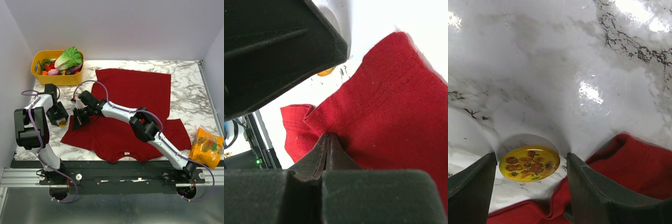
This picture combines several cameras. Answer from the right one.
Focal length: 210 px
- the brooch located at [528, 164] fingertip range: 0.6cm
